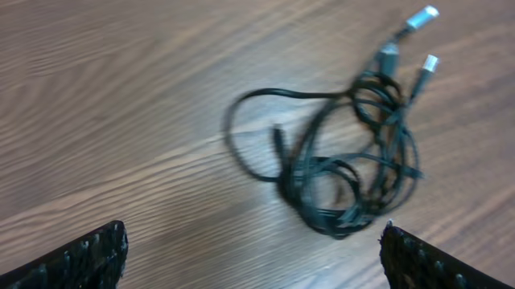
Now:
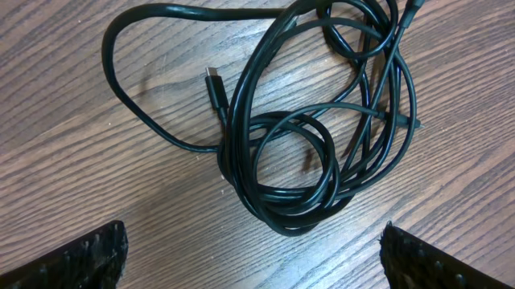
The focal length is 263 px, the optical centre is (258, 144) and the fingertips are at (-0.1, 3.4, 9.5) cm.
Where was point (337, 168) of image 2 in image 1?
[363, 197]
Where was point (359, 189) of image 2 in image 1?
[380, 216]
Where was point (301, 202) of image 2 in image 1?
[338, 219]
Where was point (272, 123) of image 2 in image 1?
[317, 164]
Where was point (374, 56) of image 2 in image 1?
[389, 126]
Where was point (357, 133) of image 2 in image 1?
[377, 178]
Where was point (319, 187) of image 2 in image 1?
[351, 210]
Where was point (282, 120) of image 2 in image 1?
[325, 163]
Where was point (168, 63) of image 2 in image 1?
[246, 119]
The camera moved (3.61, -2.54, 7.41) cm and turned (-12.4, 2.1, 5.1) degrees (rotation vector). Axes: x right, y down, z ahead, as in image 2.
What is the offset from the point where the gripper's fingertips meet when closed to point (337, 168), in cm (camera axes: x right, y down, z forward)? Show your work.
Same point in image 1: (363, 197)
Lens distortion: small
With the camera's turn undone = (363, 197) rotated by (12.4, -2.1, -5.1) degrees = (352, 130)
Parallax in y = 130 − 168 = -38 px
Pixels from centre = 130 − 144 = -14 px
Depth = (focal length × move down − pixels from centre × move ahead) ÷ parallax = (263 × (-2.54) − (-14) × 7.41) ÷ (-38) = (-668.02 − (-103.74)) ÷ (-38) = -564.28 ÷ (-38) = 14.8 cm
Right of the camera = (x − centre x) × depth ÷ focal length = (337 − 258) × 14.8 ÷ 263 = 4.4 cm
Down from the camera = (y − centre y) × depth ÷ focal length = (168 − 144) × 14.8 ÷ 263 = 1.4 cm
From the fingertips = (right, down, depth) − fingertips = (4.4, 1.4, 14.8) − (-0.1, 3.4, 9.5) = (4.5, -2.0, 5.3) cm
Is that point where the fingertips would close? no
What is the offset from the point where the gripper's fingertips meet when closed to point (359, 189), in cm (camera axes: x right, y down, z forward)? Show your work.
Same point in image 1: (380, 216)
Lens distortion: small
With the camera's turn undone = (380, 216) rotated by (12.4, -2.1, -5.1) degrees = (368, 147)
Parallax in y = 147 − 189 = -42 px
Pixels from centre = 147 − 144 = 3 px
Depth = (focal length × move down − pixels from centre × move ahead) ÷ parallax = (263 × (-2.54) − 3 × 7.41) ÷ (-42) = (-668.02 − 22.23) ÷ (-42) = -690.25 ÷ (-42) = 16.4 cm
Right of the camera = (x − centre x) × depth ÷ focal length = (359 − 258) × 16.4 ÷ 263 = 6.3 cm
Down from the camera = (y − centre y) × depth ÷ focal length = (189 − 144) × 16.4 ÷ 263 = 2.8 cm
From the fingertips = (right, down, depth) − fingertips = (6.3, 2.8, 16.4) − (-0.1, 3.4, 9.5) = (6.4, -0.6, 6.9) cm
Is that point where the fingertips would close? no
